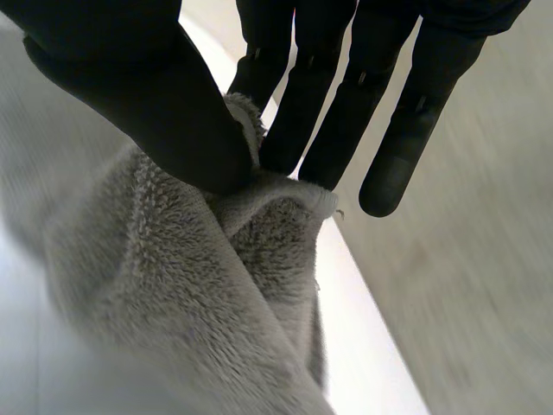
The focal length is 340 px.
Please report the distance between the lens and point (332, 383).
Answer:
42.2 cm.
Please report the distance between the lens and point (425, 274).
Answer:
58.1 cm.
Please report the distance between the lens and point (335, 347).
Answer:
47.1 cm.
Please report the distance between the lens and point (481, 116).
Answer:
58.0 cm.
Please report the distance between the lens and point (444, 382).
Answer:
52.9 cm.
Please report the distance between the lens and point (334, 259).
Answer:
61.4 cm.
